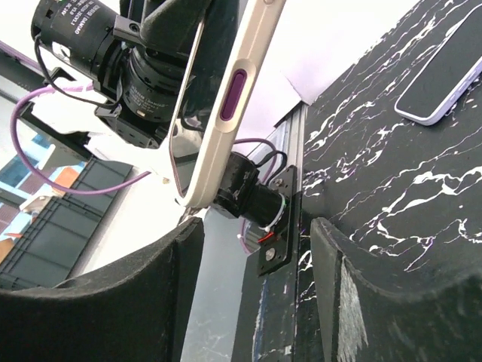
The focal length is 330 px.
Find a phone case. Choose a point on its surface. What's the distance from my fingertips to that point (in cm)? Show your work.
Where the fingertips would meet: pixel (255, 223), depth ≈ 14.9 cm
Phone case: pixel (266, 16), depth ≈ 10.7 cm
Ahead = object depth − fingertip depth = 10.7 − 14.9 = -4.2 cm
Right of the fingertips ≈ 0.6 cm
Down from the fingertips ≈ -7.2 cm
Total distance = √(ahead² + right² + down²) = √((-4.2)² + 0.6² + (-7.2)²) = 8.4 cm
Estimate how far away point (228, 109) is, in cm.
12.0
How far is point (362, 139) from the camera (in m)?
0.451
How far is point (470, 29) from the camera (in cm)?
36.3
